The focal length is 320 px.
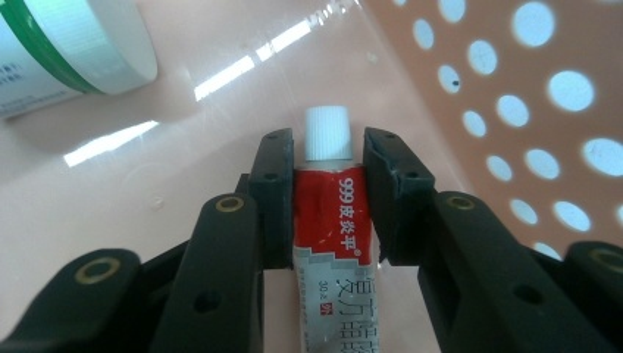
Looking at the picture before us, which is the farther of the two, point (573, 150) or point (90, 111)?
point (90, 111)

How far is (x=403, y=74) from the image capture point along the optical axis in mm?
111

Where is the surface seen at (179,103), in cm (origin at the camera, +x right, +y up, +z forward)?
(-4.5, 2.5, 10.8)

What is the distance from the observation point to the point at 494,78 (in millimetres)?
78

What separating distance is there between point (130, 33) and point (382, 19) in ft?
0.26

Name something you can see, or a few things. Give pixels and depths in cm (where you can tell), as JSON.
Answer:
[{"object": "green band", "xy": [44, 49]}, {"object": "small red-and-white ointment tube", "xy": [328, 221], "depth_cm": 8.5}]

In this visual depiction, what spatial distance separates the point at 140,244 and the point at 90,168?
0.100 ft

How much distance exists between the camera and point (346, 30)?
112 mm

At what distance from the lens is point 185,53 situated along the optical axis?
0.11 metres

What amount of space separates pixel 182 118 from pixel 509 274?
101mm

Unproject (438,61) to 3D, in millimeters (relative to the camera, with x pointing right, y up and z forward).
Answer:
(37, 34, 93)

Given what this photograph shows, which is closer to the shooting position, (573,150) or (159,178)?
(573,150)

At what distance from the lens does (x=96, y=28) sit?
7.3cm

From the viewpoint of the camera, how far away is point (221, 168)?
0.356 feet

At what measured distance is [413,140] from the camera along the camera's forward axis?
0.369 feet

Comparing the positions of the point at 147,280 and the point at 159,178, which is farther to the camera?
the point at 159,178

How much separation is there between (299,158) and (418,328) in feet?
0.24

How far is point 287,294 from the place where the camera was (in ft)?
0.36
